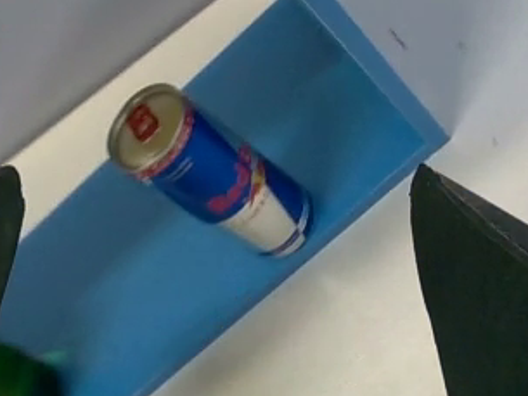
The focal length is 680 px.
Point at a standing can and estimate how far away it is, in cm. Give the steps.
Location: (210, 172)
Opposite edges: (186, 210), (240, 140)
Apparent size = √((240 − 186)² + (210 − 140)²) = 88 px
Real size ≈ 4.7 cm
Distance from the camera = focal length × real size / apparent size = 680 × 4.7 / 88 = 36.3 cm
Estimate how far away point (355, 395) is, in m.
0.37
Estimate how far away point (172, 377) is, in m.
0.44
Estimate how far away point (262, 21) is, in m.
0.55
